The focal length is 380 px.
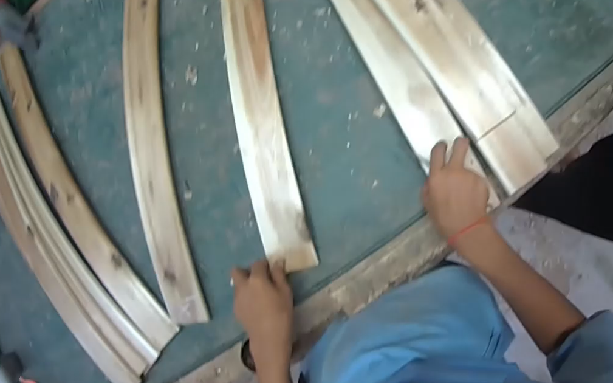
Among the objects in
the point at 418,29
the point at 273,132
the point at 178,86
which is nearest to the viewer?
the point at 418,29

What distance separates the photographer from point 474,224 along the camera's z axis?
39.4cm

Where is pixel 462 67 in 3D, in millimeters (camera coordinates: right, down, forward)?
(205, -166, 451)

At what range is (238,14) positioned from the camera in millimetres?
549

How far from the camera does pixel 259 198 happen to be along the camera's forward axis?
1.774ft

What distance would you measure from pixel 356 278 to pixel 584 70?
500mm

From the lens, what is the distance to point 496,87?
17.49 inches

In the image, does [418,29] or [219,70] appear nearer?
[418,29]

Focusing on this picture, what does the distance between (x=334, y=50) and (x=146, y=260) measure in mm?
476

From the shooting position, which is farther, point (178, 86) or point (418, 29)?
point (178, 86)

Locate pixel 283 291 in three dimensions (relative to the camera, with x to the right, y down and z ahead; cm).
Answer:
(-3.3, 12.6, 46.8)

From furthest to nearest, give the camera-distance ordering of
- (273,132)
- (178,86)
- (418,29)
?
(178,86) → (273,132) → (418,29)

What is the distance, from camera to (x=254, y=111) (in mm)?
539

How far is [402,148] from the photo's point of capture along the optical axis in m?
0.527

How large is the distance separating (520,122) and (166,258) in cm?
57.4

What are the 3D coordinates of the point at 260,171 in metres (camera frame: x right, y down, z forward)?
(-0.067, -0.027, 0.539)

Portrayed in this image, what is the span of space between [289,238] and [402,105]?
0.244m

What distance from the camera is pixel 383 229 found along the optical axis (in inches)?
20.41

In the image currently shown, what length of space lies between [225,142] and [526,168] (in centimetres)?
44.8

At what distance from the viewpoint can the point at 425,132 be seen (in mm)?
483

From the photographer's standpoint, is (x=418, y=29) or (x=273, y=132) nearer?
(x=418, y=29)

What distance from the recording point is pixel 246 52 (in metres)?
0.545

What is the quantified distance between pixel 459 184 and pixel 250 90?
326 millimetres
